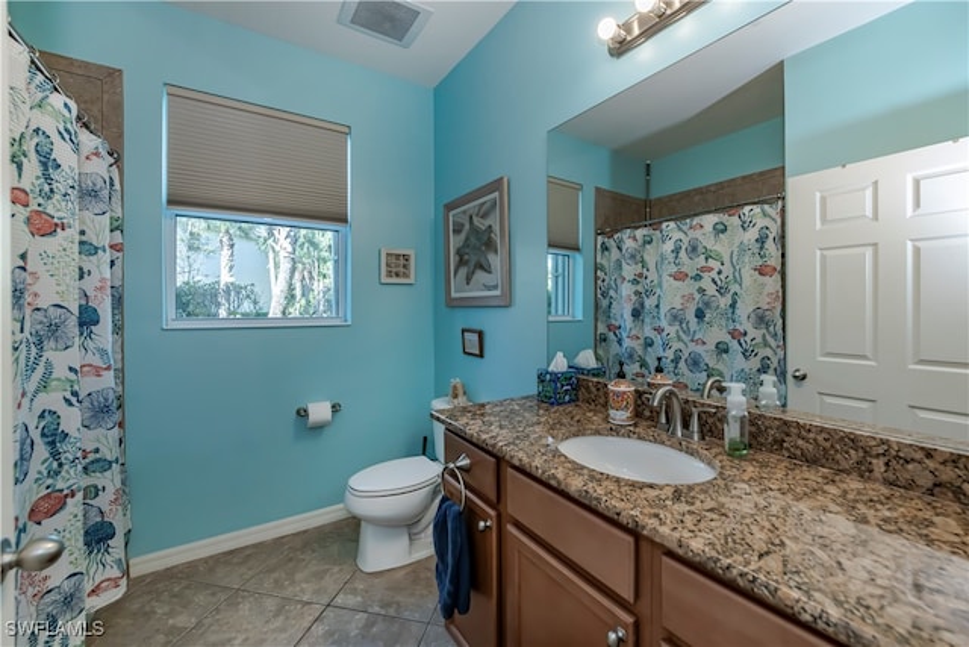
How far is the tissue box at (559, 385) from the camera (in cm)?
156.7
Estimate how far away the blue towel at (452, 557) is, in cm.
123.4
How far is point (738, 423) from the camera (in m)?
1.024
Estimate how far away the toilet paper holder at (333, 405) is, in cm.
218.7
